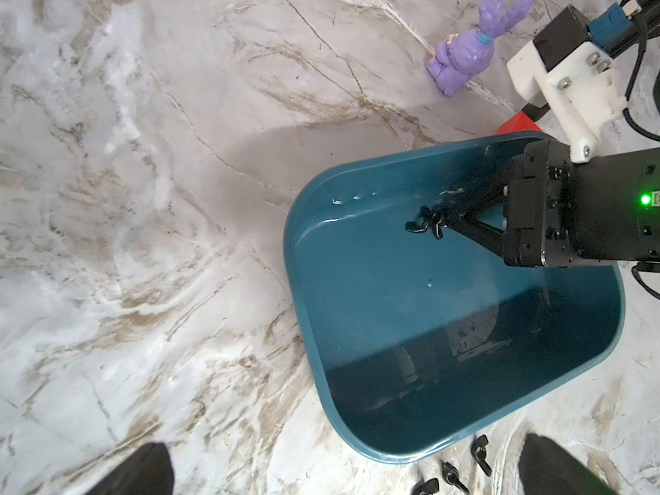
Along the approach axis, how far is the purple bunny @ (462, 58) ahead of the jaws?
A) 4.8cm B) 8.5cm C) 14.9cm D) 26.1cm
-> D
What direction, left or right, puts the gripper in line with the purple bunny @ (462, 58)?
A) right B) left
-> A
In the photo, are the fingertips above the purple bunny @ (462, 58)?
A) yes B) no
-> B
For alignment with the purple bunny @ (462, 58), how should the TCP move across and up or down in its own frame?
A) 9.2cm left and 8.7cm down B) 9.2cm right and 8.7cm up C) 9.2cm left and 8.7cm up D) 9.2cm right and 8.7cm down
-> B
